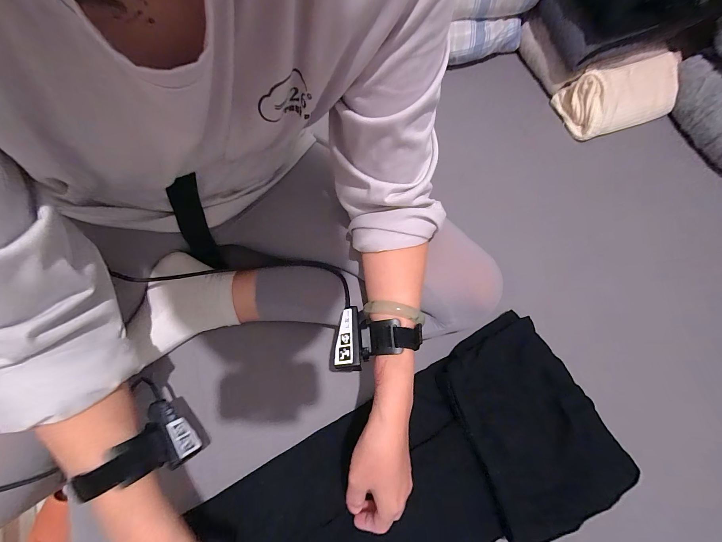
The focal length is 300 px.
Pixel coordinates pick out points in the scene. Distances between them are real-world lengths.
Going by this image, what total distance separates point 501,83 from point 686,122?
38.7 cm

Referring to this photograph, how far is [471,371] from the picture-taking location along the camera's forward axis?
43.0 cm

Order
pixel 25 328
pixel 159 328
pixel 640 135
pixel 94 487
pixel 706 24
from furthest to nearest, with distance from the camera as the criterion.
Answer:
pixel 640 135 > pixel 706 24 > pixel 159 328 > pixel 94 487 > pixel 25 328

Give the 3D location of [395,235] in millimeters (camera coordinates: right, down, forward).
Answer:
(36, -37, 323)

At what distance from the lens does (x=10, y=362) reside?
9.42 inches

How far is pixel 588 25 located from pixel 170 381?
36.25 inches

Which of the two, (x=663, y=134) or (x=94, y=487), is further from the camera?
(x=663, y=134)

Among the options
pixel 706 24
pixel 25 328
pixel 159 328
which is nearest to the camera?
pixel 25 328

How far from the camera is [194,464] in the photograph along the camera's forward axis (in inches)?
14.46

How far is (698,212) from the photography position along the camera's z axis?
66.6 cm

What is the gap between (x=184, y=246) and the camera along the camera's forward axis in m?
0.43

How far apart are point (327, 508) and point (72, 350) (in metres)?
0.33

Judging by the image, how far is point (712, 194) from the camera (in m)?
0.64

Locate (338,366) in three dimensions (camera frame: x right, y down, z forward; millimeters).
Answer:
(-25, 105, 336)

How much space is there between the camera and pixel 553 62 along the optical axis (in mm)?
649

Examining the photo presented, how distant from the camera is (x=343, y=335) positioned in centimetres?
34.7

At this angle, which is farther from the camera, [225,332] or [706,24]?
[706,24]

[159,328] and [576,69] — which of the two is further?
[576,69]

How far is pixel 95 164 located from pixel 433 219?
299mm

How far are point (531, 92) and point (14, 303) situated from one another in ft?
3.03

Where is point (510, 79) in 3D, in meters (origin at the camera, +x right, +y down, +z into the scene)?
(0.363, -0.466, 0.742)

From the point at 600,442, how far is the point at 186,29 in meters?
0.61

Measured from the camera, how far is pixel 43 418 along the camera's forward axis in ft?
0.80
